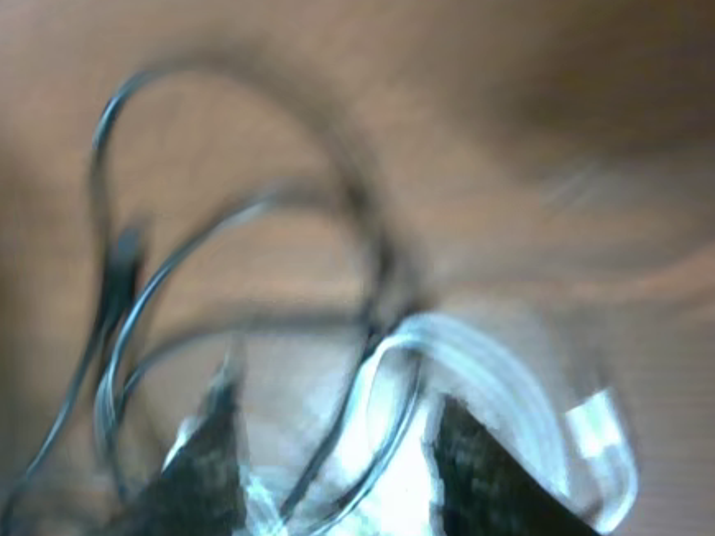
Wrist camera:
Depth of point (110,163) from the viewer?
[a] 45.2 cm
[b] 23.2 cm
[b] 23.2 cm
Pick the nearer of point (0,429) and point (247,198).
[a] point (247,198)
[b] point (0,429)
[a] point (247,198)
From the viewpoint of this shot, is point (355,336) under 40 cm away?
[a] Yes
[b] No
[a] Yes
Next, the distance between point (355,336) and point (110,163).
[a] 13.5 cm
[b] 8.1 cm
[a] 13.5 cm
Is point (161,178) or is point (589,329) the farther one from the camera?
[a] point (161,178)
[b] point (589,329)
[a] point (161,178)
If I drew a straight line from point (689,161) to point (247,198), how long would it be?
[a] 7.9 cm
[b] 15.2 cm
[b] 15.2 cm
